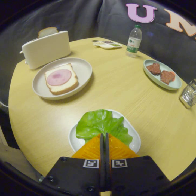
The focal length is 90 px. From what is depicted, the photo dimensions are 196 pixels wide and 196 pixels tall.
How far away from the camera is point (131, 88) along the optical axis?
28.6 cm

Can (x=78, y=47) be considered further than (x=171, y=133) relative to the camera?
Yes

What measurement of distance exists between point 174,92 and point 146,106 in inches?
7.28

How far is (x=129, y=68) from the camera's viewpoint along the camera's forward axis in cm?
35.9

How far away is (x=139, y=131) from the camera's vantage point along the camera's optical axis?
195 mm

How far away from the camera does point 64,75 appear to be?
26.1 centimetres

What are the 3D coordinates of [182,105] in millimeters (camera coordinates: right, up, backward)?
(322, -30, -227)

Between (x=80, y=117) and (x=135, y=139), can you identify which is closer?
(x=135, y=139)

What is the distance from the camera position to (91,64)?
369 millimetres

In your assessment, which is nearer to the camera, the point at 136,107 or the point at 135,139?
the point at 135,139

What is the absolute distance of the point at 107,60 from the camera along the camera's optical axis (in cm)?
39.3

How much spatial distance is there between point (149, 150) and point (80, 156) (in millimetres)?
186

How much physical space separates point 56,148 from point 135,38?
22.09 inches

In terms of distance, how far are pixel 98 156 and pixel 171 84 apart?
0.426 meters

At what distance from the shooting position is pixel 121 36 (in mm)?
591

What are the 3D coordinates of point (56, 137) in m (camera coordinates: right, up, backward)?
(-0.101, -0.105, -0.177)

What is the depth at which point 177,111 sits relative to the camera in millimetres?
215
